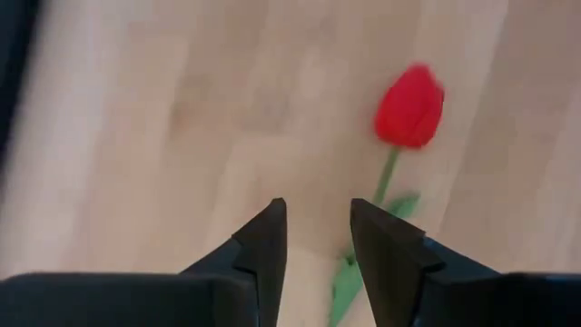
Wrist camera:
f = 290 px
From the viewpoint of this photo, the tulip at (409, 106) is 0.174 m away.
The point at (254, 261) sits 0.063 m from the camera.
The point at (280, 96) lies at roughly 0.202 m from the camera.
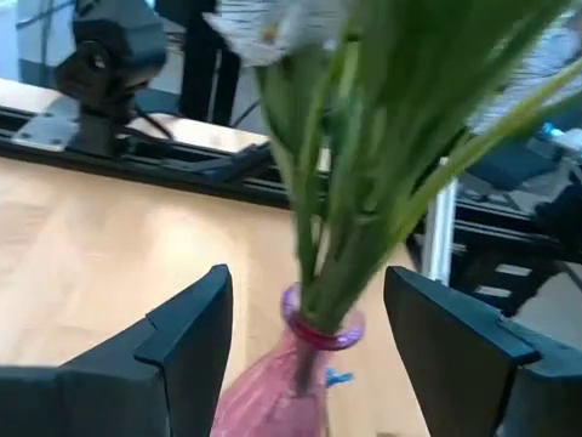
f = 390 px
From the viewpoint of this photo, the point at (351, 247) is 0.112 m away.
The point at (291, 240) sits 0.422 m from the camera.
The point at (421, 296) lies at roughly 0.085 m from the camera.
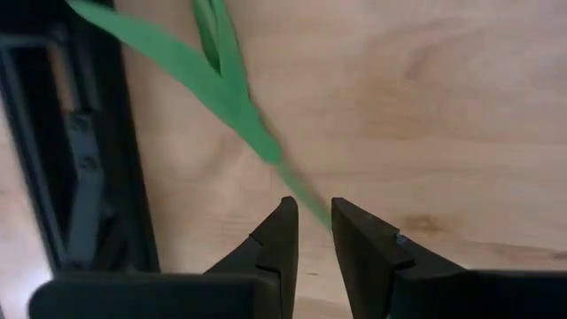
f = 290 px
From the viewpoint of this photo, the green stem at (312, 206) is 0.169 m away.
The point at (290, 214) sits 0.086 m from the camera.
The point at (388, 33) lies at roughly 0.131 m from the camera.
